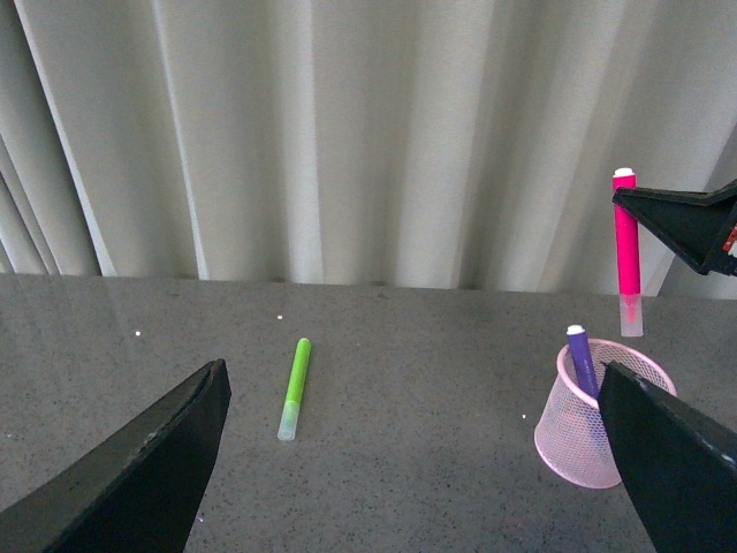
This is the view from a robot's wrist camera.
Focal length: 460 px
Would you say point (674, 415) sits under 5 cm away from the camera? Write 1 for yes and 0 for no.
0
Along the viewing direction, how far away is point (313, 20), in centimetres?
44.9 cm
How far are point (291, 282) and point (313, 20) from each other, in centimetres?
34.6 cm
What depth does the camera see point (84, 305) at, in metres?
0.584 m
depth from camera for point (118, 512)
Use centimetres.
6.3 cm
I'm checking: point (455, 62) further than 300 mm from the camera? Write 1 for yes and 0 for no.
1
